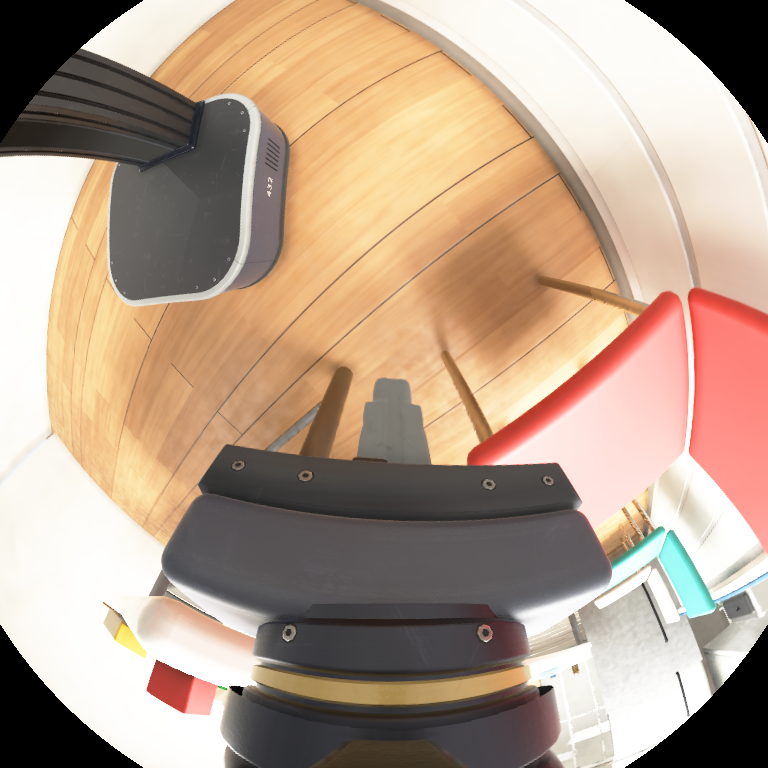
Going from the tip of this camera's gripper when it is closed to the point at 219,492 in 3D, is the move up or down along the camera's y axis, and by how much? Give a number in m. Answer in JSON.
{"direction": "down", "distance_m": 0.023}

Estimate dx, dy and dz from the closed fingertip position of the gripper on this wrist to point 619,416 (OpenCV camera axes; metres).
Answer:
(0.342, 0.042, 0.131)

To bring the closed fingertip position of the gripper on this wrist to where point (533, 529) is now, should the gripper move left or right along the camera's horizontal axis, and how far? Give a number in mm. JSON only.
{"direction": "right", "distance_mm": 32}

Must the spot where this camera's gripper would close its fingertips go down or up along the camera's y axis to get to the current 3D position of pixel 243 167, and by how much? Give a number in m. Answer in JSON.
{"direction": "up", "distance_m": 0.406}

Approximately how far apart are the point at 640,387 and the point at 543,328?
1.614 ft

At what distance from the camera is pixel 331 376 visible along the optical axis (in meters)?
0.807

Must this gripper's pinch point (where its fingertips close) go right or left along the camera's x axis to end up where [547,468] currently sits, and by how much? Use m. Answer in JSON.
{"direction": "right", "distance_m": 0.048}

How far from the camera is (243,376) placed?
2.669 feet

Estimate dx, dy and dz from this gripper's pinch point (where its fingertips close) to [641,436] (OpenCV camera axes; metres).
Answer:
(0.436, 0.084, 0.150)

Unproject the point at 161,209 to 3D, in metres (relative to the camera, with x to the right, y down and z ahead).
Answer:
(-0.480, -0.376, 0.362)

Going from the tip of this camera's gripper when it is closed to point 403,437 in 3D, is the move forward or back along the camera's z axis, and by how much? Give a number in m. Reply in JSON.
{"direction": "back", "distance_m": 0.056}

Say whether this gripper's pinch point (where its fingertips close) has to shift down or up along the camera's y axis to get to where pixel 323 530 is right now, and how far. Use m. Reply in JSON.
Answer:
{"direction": "down", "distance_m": 0.027}

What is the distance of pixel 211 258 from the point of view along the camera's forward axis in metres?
0.422

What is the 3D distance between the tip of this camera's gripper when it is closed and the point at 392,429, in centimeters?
5.2

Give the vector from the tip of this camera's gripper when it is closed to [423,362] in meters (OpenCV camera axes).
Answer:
(0.110, -0.068, 0.618)

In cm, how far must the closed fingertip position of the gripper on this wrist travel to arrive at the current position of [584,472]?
39.1

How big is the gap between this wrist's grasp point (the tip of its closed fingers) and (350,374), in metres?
0.601

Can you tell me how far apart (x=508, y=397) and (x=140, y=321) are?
4.453 feet

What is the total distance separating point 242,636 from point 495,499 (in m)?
0.242

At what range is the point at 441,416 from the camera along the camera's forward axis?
0.861 metres
